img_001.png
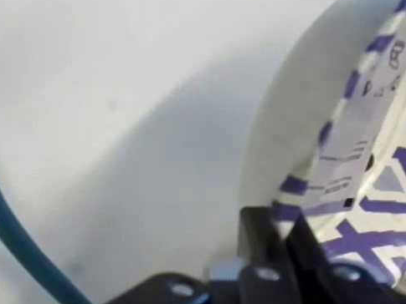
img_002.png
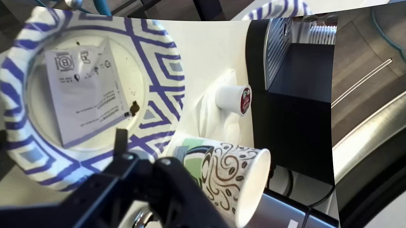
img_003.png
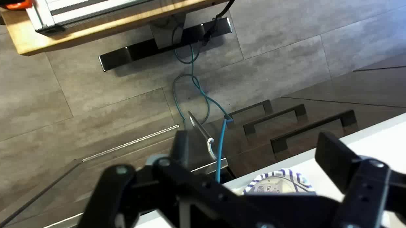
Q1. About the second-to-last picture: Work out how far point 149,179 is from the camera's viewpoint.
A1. approx. 10.4 centimeters

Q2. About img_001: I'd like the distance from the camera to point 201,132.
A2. approx. 26.8 centimeters

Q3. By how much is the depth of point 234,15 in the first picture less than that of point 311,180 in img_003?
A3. 18.3 centimeters

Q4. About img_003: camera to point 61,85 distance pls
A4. approx. 114.7 centimeters

